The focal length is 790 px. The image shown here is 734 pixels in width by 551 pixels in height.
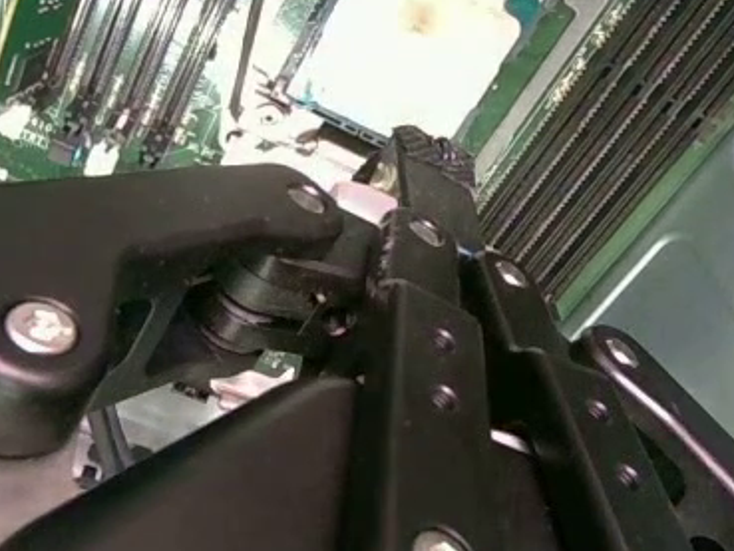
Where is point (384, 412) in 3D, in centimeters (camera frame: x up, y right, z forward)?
(-1.3, 0.2, 7.8)

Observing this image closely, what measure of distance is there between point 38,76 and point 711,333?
178 millimetres

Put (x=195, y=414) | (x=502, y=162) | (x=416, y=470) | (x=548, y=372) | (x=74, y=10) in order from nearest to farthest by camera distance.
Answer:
(x=416, y=470) < (x=548, y=372) < (x=74, y=10) < (x=502, y=162) < (x=195, y=414)

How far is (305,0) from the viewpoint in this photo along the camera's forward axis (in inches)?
7.46

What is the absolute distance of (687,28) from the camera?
7.69 inches

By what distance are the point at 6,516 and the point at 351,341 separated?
0.150 ft

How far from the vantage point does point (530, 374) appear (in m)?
0.102

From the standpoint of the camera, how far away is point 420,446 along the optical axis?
0.075m

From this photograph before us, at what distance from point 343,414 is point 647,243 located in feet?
0.566

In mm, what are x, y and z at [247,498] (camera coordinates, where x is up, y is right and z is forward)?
(-19, -10, 69)

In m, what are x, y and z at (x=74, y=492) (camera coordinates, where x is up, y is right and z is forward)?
(-0.019, -0.025, 0.069)

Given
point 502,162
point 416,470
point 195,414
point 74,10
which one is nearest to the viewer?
point 416,470

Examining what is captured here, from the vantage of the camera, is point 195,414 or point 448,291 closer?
point 448,291

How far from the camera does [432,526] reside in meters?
0.067

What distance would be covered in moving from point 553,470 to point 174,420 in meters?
0.230

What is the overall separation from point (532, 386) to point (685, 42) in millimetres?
136

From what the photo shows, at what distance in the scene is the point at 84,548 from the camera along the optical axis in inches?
2.27

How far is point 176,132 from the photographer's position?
0.213 m

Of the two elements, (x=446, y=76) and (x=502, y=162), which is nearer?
(x=446, y=76)

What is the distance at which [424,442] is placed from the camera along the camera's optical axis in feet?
0.248

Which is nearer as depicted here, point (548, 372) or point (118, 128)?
point (548, 372)

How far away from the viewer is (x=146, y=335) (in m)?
0.098

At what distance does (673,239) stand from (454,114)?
7.5 cm
